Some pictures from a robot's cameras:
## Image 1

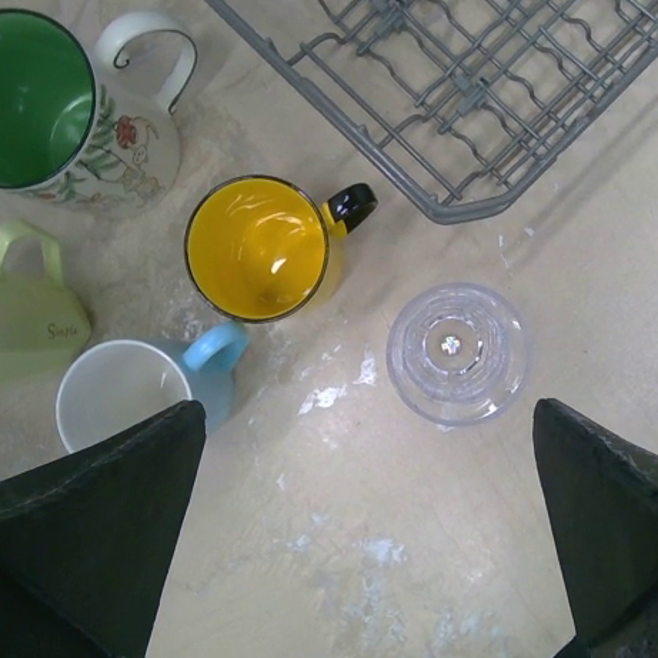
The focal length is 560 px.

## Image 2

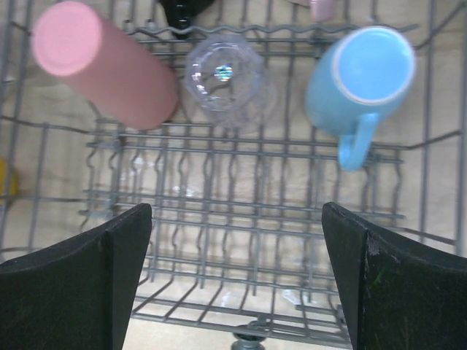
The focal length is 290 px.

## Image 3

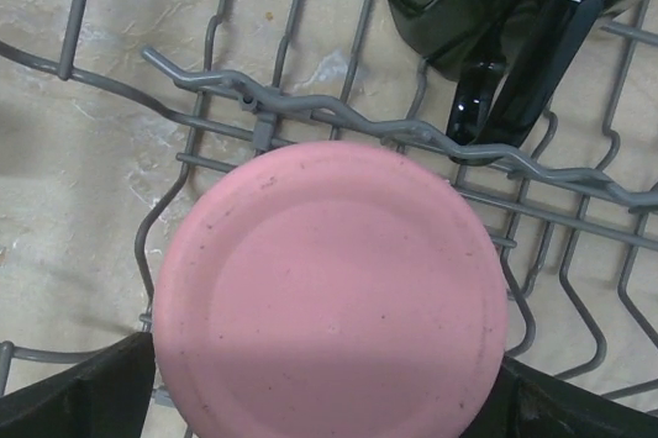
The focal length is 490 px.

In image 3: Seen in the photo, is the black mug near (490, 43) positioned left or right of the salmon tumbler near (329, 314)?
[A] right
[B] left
A
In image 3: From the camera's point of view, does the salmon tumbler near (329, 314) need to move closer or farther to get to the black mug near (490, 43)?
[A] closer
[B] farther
B
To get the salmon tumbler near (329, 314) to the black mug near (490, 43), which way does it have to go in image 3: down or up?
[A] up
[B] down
A
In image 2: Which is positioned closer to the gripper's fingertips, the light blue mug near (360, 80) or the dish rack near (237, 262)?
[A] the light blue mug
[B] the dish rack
A
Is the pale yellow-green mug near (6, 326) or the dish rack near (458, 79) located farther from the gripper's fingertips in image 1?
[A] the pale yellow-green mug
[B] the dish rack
B
